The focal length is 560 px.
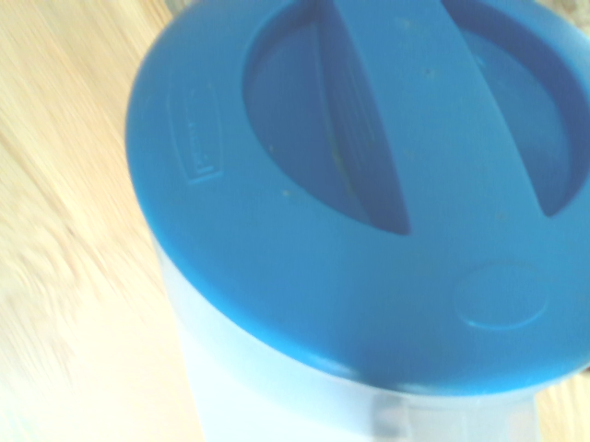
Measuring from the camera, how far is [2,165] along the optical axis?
31.6 cm
